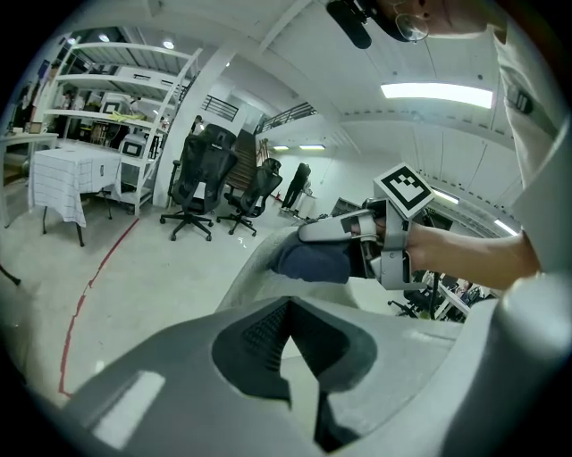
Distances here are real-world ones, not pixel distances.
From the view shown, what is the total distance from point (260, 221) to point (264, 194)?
3.256 ft

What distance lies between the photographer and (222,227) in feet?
6.059

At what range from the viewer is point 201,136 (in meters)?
0.870

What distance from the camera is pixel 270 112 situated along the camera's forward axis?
567.7 centimetres

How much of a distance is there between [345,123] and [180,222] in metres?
3.328

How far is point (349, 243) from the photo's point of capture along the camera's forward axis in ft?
0.579

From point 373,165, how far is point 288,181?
124.97 inches

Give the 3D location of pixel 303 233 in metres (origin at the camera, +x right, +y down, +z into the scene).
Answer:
(0.023, 0.004, 0.193)

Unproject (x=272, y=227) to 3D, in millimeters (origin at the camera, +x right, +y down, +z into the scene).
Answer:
(-311, -71, 2777)

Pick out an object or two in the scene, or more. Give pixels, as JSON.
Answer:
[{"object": "forearm", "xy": [483, 254]}]

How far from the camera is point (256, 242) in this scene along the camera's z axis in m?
1.895

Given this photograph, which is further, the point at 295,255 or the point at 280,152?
the point at 280,152

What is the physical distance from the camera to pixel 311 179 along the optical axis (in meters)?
4.308

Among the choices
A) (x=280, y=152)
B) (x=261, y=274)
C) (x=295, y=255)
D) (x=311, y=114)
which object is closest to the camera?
(x=295, y=255)

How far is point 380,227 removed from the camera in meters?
0.150

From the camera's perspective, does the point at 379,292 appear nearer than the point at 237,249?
No

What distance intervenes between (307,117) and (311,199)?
232.2 cm

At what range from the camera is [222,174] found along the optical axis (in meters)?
1.192
